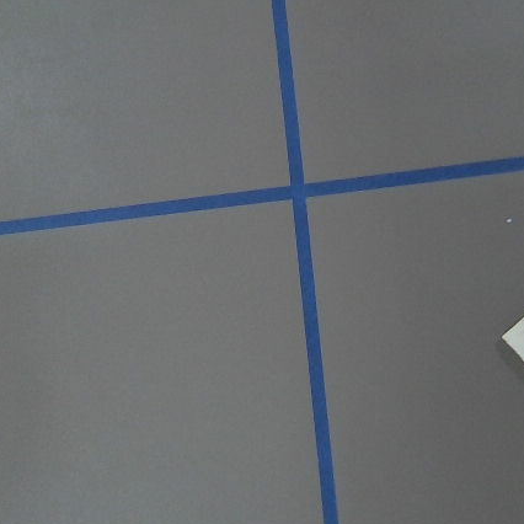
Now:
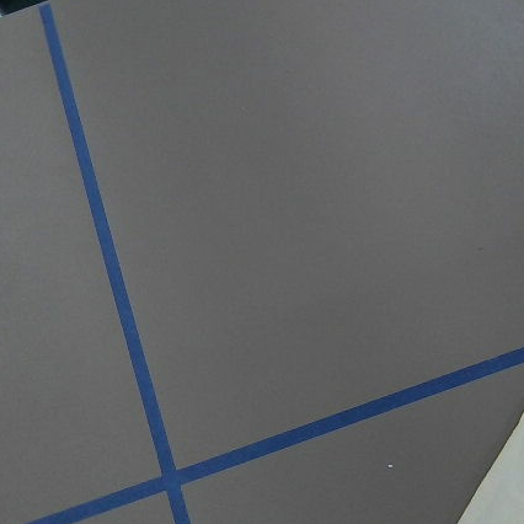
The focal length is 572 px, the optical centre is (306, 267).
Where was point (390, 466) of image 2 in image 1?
[508, 221]
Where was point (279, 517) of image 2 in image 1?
[393, 243]
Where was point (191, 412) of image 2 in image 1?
[328, 134]
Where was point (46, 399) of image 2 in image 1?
[192, 95]
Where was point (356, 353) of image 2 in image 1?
[499, 111]
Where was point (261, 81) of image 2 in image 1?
out of view
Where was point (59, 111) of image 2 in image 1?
out of view
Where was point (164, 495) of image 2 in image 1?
[289, 202]
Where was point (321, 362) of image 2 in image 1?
[463, 112]
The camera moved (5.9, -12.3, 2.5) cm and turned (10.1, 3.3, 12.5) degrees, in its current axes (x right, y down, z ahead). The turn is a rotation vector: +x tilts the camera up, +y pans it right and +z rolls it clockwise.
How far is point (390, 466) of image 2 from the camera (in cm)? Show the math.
Match in image 1: (508, 221)
Lens distortion: small
Corrected for the turn = (508, 221) rotated by (-10.1, -3.3, -12.5) degrees = (467, 283)
Disparity in y = 283 − 466 = -183 px
Pixels from centre = 283 − 267 = 16 px
Depth = (focal length × move down − pixels from centre × move ahead) / disparity = (572 × (-12.3) − 16 × 2.5) / (-183) = (-7035.6 − 40) / (-183) = -7075.6 / (-183) = 38.7 cm
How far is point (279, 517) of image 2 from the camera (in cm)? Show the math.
Match in image 1: (393, 243)
Lens distortion: small
Corrected for the turn = (393, 243) rotated by (-10.1, -3.3, -12.5) degrees = (364, 329)
Disparity in y = 329 − 517 = -188 px
Pixels from centre = 329 − 267 = 62 px
Depth = (focal length × move down − pixels from centre × move ahead) / disparity = (572 × (-12.3) − 62 × 2.5) / (-188) = (-7035.6 − 155) / (-188) = -7190.6 / (-188) = 38.2 cm
